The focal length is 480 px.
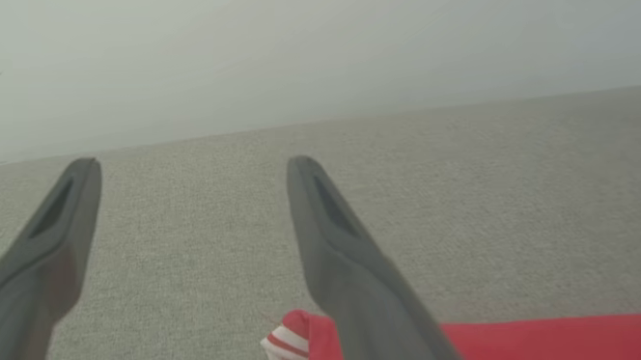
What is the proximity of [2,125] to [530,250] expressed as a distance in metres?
0.666

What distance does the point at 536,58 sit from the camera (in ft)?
2.514

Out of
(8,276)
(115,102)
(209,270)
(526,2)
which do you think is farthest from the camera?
(526,2)

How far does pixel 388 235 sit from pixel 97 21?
1.565 ft

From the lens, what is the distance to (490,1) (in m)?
0.701

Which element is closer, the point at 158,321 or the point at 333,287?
the point at 333,287

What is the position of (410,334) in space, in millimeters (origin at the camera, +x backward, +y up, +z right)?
(-68, -20, 11)

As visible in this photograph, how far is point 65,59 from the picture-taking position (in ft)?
1.925

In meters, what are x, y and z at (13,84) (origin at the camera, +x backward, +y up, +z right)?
(-0.587, 0.133, -0.428)

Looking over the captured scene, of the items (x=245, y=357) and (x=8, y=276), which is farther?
(x=245, y=357)

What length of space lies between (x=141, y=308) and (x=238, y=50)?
44.5cm

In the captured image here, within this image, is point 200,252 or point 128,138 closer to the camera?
point 200,252

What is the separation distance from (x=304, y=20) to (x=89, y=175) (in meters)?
0.595

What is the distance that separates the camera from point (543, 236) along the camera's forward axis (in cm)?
34.6

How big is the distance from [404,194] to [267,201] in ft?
0.338

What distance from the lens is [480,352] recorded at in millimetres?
265

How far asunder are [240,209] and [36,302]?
0.973 feet

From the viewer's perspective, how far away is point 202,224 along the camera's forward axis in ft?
1.148

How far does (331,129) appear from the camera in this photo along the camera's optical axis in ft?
1.631

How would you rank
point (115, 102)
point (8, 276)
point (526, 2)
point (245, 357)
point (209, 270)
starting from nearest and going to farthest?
point (8, 276), point (245, 357), point (209, 270), point (115, 102), point (526, 2)

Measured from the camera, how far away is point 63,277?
7.8 cm

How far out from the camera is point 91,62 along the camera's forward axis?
0.598 metres

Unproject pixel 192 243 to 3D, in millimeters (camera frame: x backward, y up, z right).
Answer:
(-330, -45, -89)
